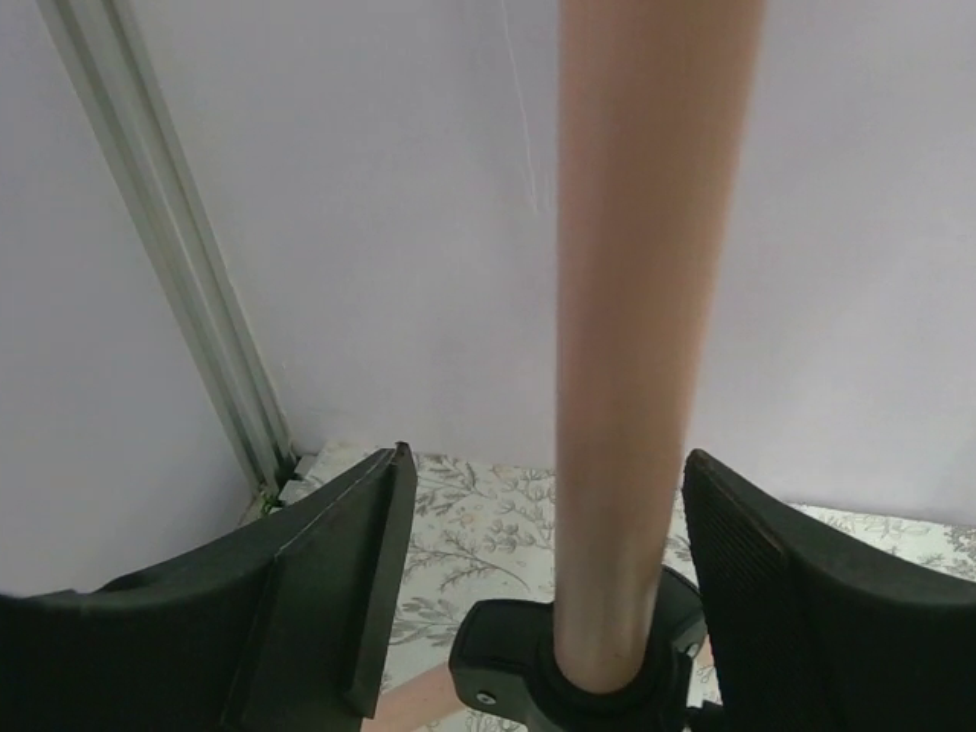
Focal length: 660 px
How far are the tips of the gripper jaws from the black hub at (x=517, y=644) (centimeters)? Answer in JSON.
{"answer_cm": 4.2}

